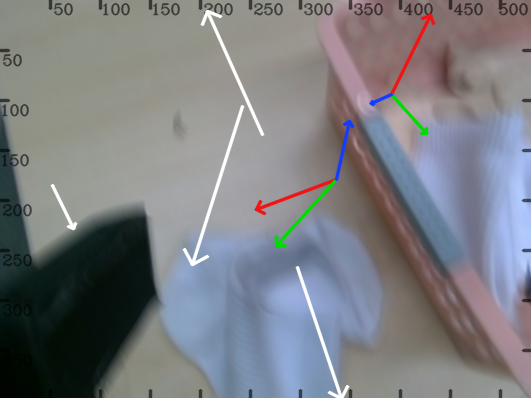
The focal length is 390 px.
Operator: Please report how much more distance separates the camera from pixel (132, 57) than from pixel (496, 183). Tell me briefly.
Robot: Around 0.109 m, I think.
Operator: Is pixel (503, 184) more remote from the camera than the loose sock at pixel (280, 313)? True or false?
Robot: False.
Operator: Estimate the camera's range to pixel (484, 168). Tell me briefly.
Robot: Depth: 0.202 m.
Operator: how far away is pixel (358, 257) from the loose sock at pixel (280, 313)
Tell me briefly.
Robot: Around 0.058 m, point to point.
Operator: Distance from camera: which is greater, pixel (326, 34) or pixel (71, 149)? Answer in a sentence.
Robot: I'd go with pixel (71, 149).
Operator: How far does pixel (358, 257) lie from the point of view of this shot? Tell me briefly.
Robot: 0.227 m from the camera.
